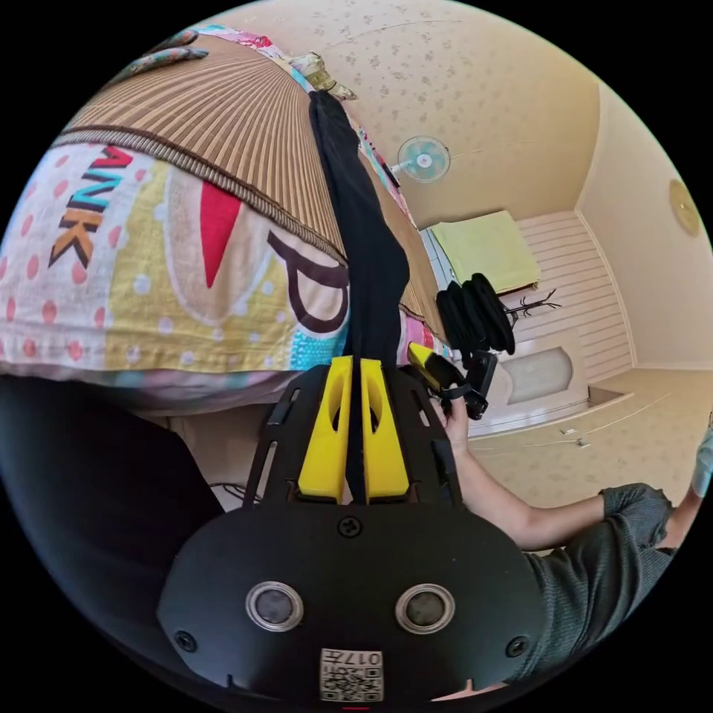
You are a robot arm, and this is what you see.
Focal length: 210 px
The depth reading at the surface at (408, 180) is 1.21 m.
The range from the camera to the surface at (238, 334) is 0.11 m.
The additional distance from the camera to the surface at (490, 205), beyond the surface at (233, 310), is 1.34 m.
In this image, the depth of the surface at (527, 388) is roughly 1.70 m.
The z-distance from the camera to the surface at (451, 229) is 1.65 m.
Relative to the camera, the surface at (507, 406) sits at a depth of 1.80 m.
